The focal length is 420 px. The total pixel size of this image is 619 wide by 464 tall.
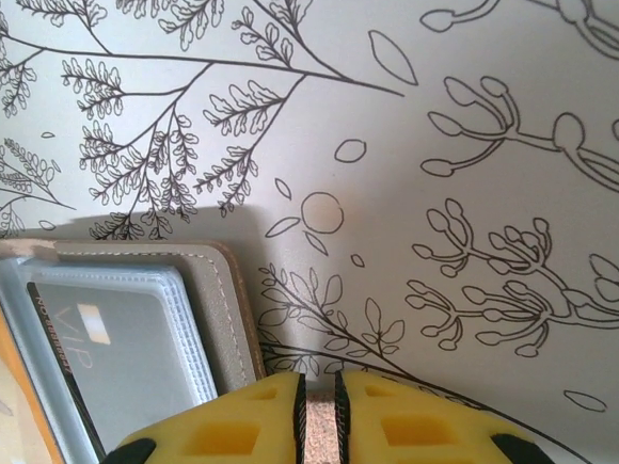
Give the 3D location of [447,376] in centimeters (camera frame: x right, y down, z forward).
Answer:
(2.8, 2.9, 8.3)

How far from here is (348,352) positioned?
91 mm

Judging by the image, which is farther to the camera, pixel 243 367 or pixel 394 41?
pixel 243 367

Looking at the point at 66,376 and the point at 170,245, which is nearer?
the point at 170,245

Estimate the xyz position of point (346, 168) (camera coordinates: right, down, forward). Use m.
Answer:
(0.007, -0.012, 0.078)

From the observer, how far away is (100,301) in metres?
0.100

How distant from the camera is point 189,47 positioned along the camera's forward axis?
0.083m

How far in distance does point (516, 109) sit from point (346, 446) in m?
0.068

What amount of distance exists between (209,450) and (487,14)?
8.2cm

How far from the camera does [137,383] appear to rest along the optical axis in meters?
0.106

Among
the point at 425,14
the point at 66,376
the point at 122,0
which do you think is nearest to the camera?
the point at 425,14

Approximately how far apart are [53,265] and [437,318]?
9.5 centimetres

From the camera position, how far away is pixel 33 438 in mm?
142

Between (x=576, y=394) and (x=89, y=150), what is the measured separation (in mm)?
118

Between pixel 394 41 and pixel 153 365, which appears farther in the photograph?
pixel 153 365

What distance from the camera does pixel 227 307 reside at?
0.292 feet

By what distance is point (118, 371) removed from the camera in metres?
0.108

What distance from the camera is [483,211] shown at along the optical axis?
0.070 m

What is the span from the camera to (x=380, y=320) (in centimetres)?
8.6

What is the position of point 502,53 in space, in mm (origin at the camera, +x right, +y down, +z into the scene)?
(29, -27, 62)

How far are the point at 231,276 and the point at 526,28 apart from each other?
0.225 feet

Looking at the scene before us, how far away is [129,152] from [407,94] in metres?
0.066

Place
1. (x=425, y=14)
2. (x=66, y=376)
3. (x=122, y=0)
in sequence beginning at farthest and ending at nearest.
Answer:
(x=66, y=376) > (x=122, y=0) > (x=425, y=14)
